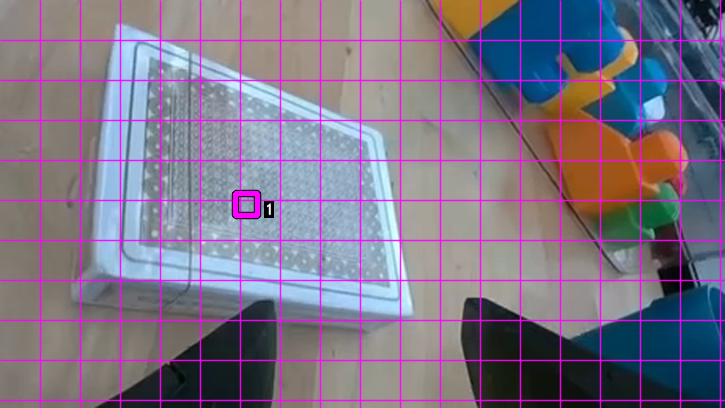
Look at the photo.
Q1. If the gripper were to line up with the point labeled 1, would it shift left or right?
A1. left

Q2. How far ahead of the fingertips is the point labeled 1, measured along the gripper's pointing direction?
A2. 27 mm

